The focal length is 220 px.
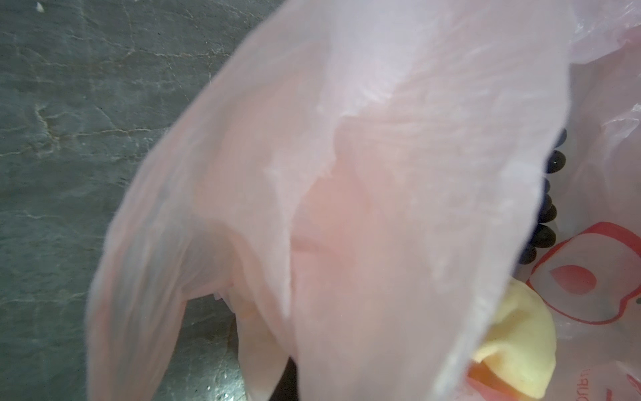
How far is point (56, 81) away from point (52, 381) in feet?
0.402

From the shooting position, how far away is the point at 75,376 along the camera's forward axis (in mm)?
92

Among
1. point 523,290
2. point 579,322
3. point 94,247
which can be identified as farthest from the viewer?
point 579,322

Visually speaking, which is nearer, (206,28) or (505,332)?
(505,332)

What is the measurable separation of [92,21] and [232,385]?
190 mm

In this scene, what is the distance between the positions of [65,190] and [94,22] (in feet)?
0.278

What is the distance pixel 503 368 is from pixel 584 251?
4.28 inches

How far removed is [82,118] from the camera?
10.8 cm

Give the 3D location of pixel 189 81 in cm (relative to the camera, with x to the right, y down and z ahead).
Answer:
(-7.7, -6.0, 13.1)

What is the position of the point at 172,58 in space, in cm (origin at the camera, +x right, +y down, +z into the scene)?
(-8.6, -7.2, 13.0)

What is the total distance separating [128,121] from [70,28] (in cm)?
5.1

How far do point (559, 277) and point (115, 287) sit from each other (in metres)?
0.265

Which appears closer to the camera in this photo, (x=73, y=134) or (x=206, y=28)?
(x=73, y=134)

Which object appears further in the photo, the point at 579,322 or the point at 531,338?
the point at 579,322

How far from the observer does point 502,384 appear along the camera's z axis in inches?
4.21

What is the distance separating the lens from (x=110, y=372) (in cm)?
9.5

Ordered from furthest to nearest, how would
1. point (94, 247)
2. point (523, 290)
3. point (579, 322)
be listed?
point (579, 322), point (523, 290), point (94, 247)

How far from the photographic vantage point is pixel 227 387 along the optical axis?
0.111m

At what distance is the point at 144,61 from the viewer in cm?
12.4

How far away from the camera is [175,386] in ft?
0.339

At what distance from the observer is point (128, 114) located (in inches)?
4.57

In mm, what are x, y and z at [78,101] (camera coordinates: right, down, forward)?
(-118, -41, 109)

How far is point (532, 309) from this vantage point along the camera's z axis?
116mm
